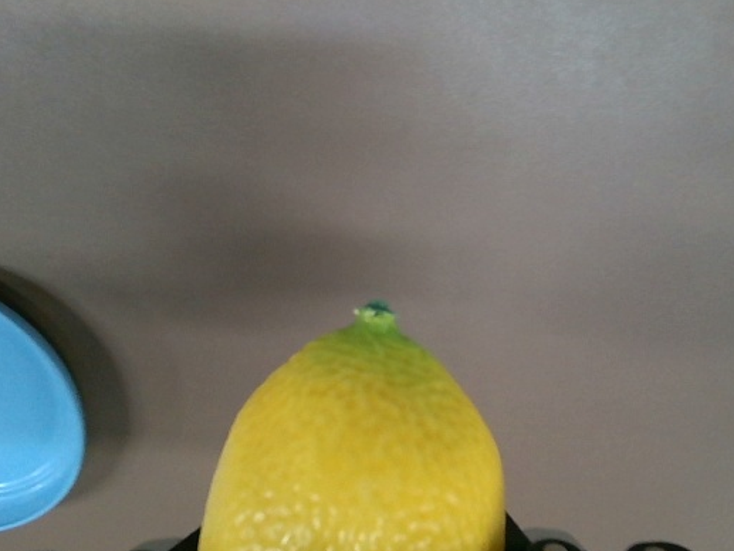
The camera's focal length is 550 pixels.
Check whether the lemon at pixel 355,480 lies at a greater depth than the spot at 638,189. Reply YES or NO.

NO

